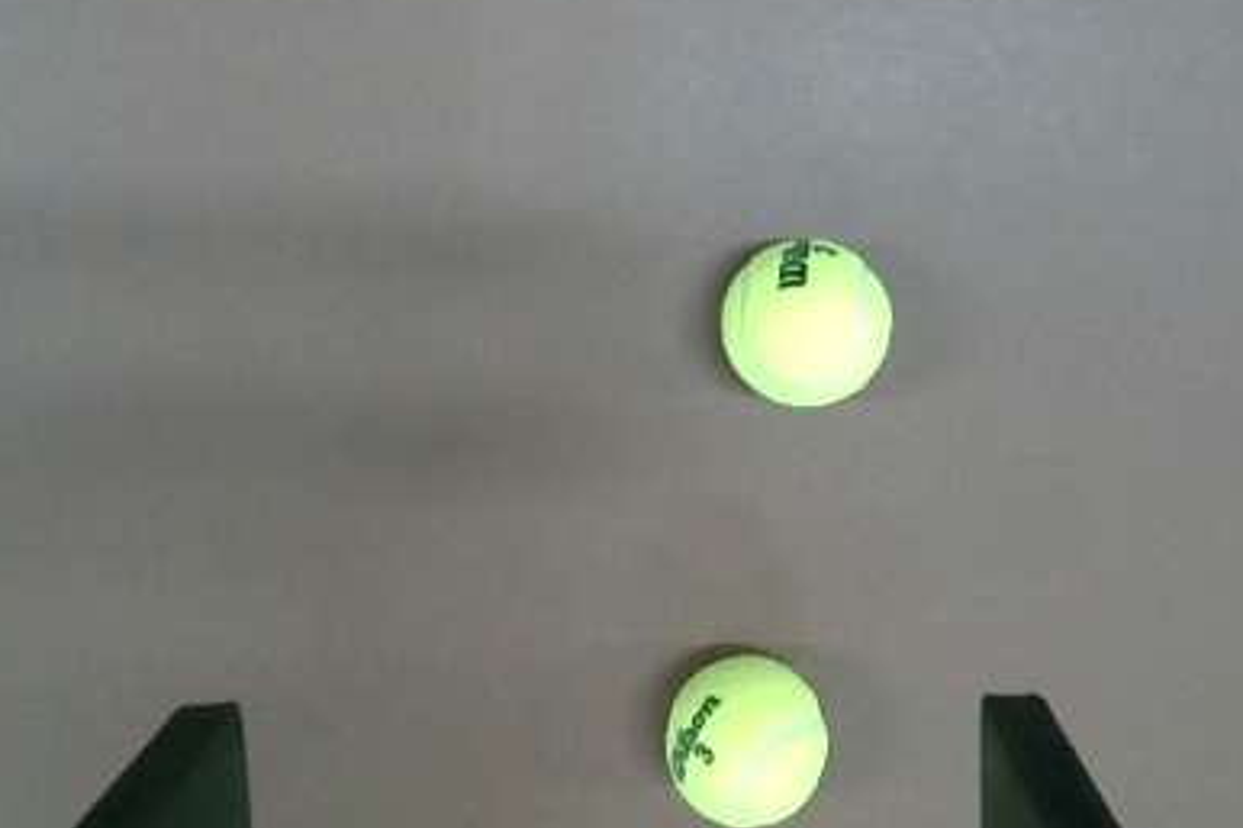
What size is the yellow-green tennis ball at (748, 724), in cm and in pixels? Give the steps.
Actual size ~ 6.6 cm
Edge pixels: (748, 655), (748, 826)
Size in pixels = 826 - 655 = 171 px
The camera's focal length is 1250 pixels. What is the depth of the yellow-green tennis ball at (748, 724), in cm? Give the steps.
Distance = focal length * actual size / size in pixels = 1250 * 6.6 / 171 = 48.2 cm
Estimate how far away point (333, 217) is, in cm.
52.4
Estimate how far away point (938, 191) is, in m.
0.53
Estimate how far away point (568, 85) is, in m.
0.52
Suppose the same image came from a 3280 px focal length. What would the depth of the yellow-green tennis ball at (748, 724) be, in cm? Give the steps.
Distance = focal length * actual size / size in pixels = 3280 * 6.6 / 171 = 126.6 cm
